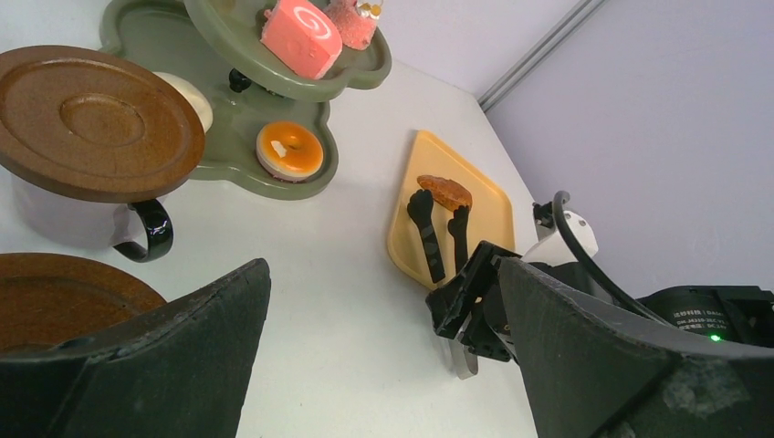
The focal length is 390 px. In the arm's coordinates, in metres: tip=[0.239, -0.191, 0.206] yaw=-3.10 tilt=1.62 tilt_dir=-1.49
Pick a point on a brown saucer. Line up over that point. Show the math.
Brown saucer: pixel (103, 132)
Spot straight below the gripper: (211, 405)
Gap right in the picture ≈ -0.127 m
Gap up in the picture ≈ 0.102 m
Picture right, in the arm's axes = (cos(yaw), sin(yaw)) = (cos(-3.10), sin(-3.10)) = (-0.999, -0.042)
Picture up, in the arm's axes = (-sin(yaw), cos(yaw)) = (0.042, -0.999)
Move = gap right × picture right + gap up × picture up = -0.127 × (-0.999, -0.042) + 0.102 × (0.042, -0.999) = (0.131, -0.097) m
Target = tip + move = (0.239, -0.191) + (0.131, -0.097) = (0.370, -0.288) m
Length of the move = √(0.131² + (-0.097)²) = 0.163 m
Lined up before the move (within 0.02 m)? 0.163 ≥ 0.02, so no
